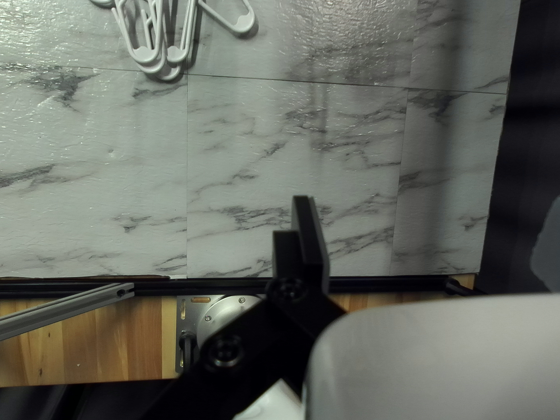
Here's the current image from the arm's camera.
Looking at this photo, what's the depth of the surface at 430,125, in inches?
Close to 24.6 in.
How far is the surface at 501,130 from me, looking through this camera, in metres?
Around 0.651 m.
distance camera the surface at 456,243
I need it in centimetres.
Somewhere near 67.0 cm.
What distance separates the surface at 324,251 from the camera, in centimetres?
About 11.4 cm.
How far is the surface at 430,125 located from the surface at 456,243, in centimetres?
Close to 19.2 cm.
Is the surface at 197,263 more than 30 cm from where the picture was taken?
yes
